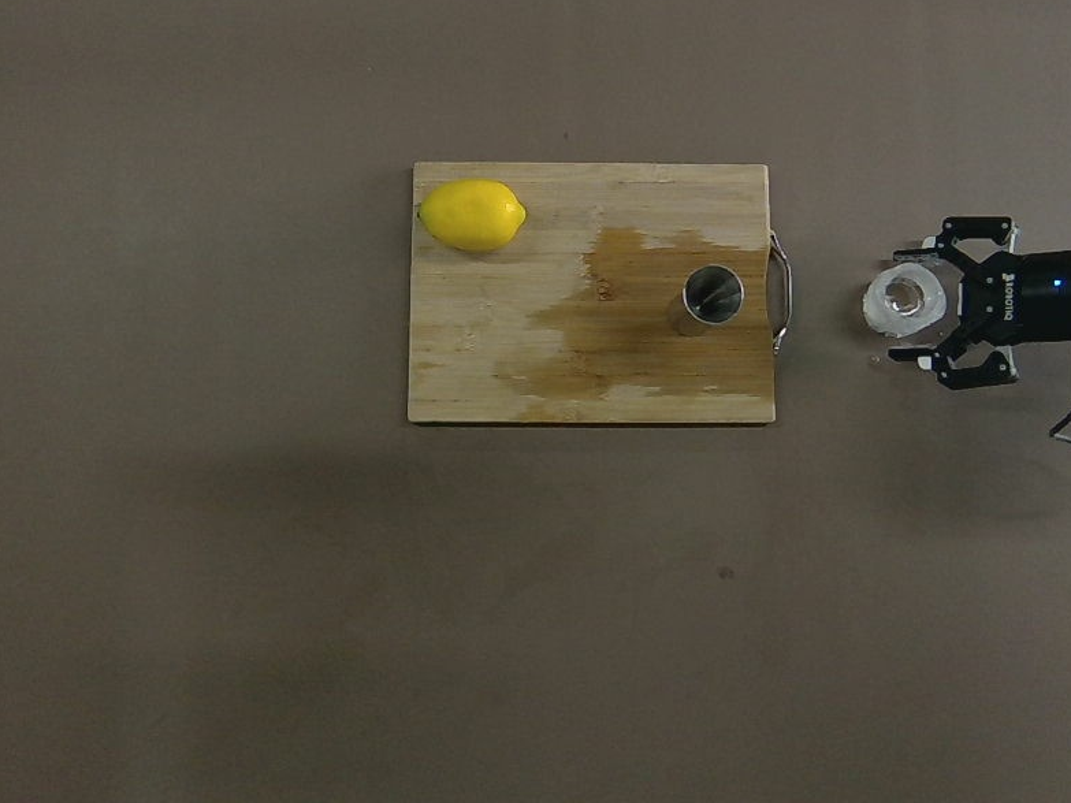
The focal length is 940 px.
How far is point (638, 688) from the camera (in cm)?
83.5
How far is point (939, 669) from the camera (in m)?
0.84
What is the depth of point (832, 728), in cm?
83.0
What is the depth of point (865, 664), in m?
0.84
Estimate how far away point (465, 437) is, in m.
0.86
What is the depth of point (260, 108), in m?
0.90
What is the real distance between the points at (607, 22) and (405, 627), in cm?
60.4
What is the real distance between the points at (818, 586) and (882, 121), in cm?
44.5
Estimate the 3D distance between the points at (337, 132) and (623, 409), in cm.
38.0
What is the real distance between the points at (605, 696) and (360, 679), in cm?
21.8
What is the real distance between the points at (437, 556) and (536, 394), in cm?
17.2
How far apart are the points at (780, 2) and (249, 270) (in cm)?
57.8
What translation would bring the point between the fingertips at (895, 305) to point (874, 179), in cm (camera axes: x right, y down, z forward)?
-0.9, -12.1, 3.0
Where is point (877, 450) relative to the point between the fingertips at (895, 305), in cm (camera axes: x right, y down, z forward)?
-1.8, 13.4, -0.4
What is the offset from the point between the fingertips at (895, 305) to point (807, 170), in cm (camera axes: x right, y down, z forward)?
-7.3, -13.0, 3.0
